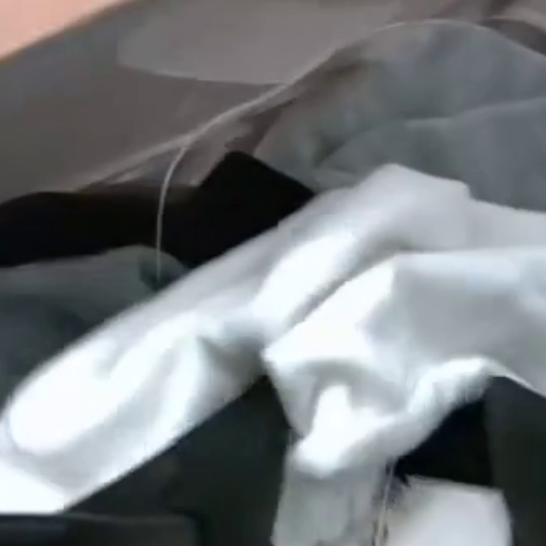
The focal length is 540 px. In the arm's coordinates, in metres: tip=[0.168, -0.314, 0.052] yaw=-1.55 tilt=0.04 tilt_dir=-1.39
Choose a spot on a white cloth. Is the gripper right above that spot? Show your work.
White cloth: pixel (432, 319)
Spot straight below the gripper: (385, 400)
Error right in the image ~ 0.008 m
Error up in the image ~ 0.018 m
Image right, in the arm's axes = (cos(yaw), sin(yaw)) = (cos(-1.55), sin(-1.55)) = (0.021, -1.000)
Image up, in the arm's axes = (-sin(yaw), cos(yaw)) = (1.000, 0.021)
Move = error right * image right + error up * image up = 0.008 * (0.021, -1.000) + 0.018 * (1.000, 0.021) = (0.018, -0.008) m
Goal = tip + move = (0.168, -0.314) + (0.018, -0.008) = (0.186, -0.322) m
Distance to move = sqrt(0.018**2 + (-0.008)**2) = 0.01970 m
Lined up (within 0.02 m)? 0.01970 < 0.02, so yes
